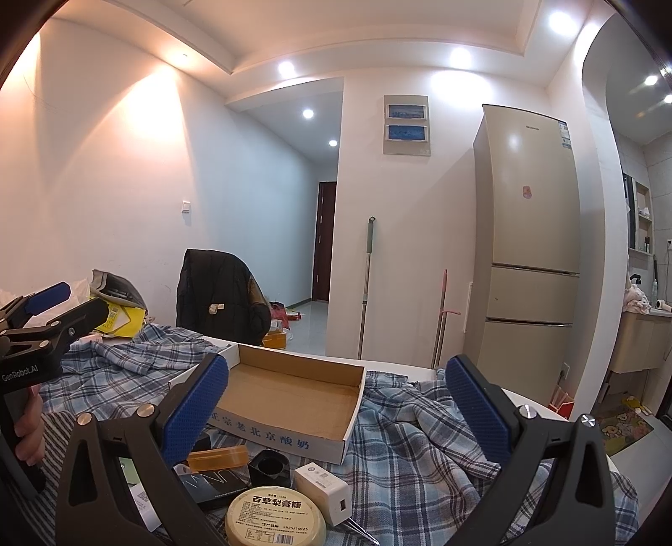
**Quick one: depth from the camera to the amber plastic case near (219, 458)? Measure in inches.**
6.8 inches

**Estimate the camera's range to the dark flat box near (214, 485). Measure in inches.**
5.9 inches

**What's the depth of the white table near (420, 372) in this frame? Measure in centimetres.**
48.3 centimetres

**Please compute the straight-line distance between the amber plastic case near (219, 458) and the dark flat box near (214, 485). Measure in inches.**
1.1 inches

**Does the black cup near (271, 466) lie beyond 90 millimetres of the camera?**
yes

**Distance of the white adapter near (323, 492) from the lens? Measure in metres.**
0.145 metres

